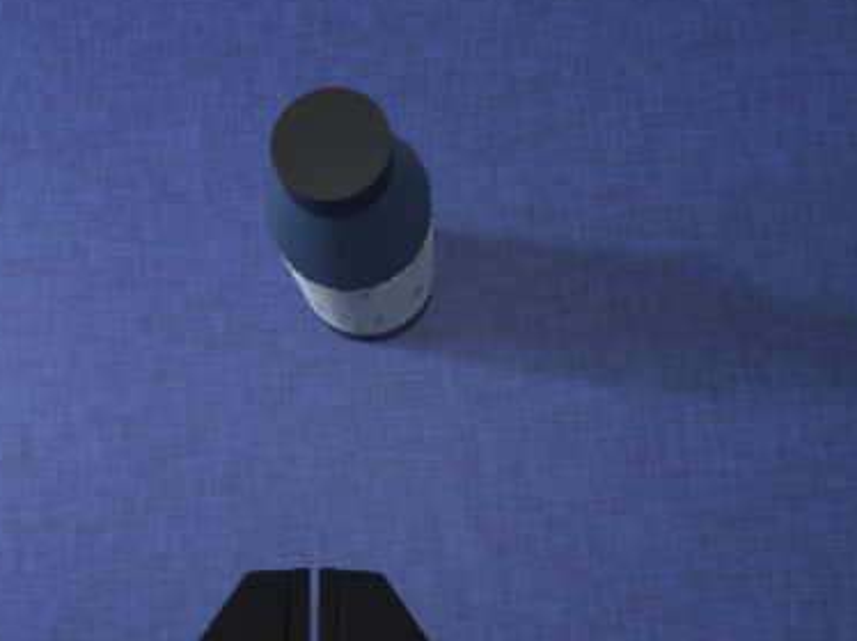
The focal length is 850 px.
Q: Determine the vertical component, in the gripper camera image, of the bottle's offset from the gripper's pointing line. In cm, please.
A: up 1.9
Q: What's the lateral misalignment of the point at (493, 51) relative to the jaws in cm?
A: right 7.1
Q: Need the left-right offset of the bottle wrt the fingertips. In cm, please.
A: right 0.9
